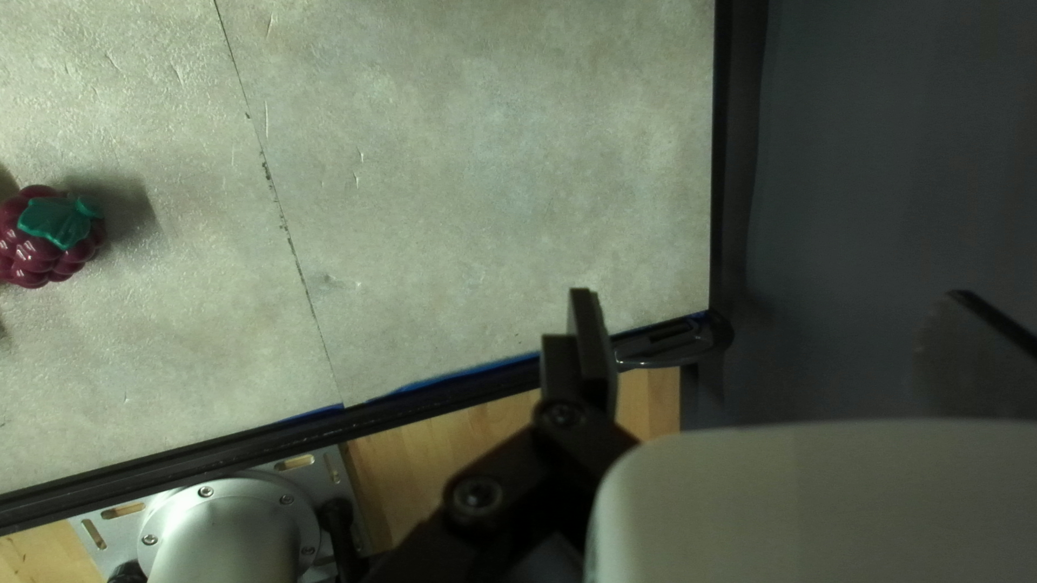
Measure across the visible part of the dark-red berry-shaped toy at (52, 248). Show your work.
True size ≈ 5.0 cm
Endpoints: (52, 188), (52, 281)
Apparent size = 281 - 188 = 93 px
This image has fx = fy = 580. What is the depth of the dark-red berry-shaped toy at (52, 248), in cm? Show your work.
Depth = focal length · true size / apparent size = 580 · 5.0 / 93 = 31.2 cm
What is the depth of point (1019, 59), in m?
0.289
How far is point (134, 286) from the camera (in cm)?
35.8
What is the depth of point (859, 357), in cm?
42.6
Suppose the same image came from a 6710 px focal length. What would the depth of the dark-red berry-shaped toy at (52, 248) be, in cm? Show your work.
Depth = focal length · true size / apparent size = 6710 · 5.0 / 93 = 360.8 cm
